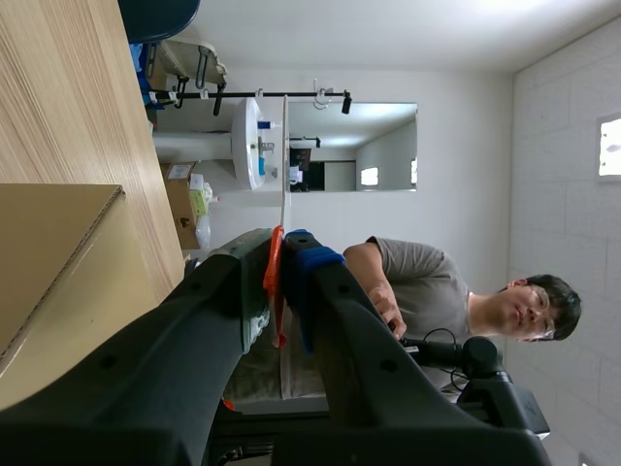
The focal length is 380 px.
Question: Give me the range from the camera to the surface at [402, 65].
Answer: 2.284 m

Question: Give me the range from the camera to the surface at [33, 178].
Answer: 0.255 m

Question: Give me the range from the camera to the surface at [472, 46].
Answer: 2.010 m

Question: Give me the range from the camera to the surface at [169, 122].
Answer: 2.243 m

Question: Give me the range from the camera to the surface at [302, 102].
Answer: 2.397 m

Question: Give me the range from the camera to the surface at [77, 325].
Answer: 0.123 m

